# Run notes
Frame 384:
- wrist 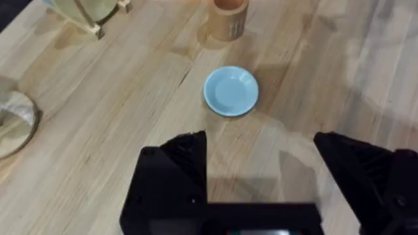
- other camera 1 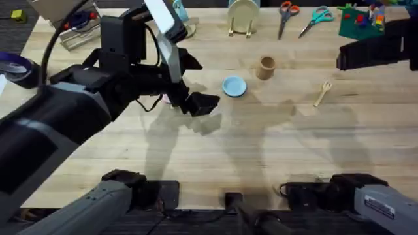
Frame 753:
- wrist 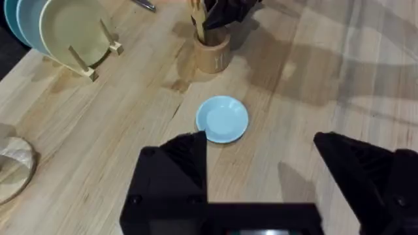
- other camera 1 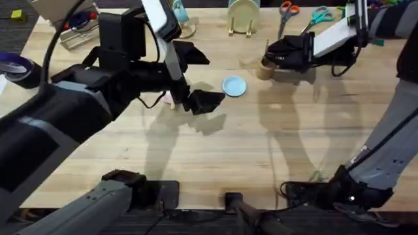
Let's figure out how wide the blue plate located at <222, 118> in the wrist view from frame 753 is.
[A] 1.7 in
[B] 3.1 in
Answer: B
